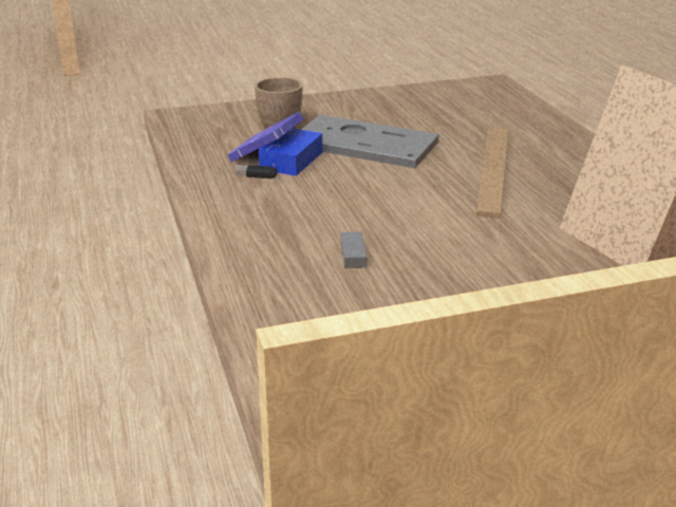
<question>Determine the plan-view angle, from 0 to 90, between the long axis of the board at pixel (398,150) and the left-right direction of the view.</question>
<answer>24 degrees</answer>
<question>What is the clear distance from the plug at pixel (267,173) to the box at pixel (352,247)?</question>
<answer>18 centimetres</answer>
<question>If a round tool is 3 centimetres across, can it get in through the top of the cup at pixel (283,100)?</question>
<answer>yes</answer>
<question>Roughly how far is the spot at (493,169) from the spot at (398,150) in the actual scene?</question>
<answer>12 centimetres</answer>
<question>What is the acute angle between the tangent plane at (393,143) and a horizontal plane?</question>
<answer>0 degrees</answer>
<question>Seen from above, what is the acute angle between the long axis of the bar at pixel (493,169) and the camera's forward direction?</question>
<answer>11 degrees</answer>
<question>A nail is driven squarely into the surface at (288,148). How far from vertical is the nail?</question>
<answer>1 degree</answer>
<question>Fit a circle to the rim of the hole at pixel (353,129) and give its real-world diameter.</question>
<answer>4 centimetres</answer>
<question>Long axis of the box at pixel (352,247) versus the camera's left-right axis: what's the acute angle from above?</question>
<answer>86 degrees</answer>
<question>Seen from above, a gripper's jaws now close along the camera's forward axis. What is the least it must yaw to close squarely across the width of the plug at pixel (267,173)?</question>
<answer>9 degrees</answer>
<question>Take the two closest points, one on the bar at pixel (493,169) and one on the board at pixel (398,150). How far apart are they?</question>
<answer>6 centimetres</answer>
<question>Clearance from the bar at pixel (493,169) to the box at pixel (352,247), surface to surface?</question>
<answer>14 centimetres</answer>
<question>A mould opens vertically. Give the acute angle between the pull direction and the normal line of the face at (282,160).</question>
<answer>89 degrees</answer>
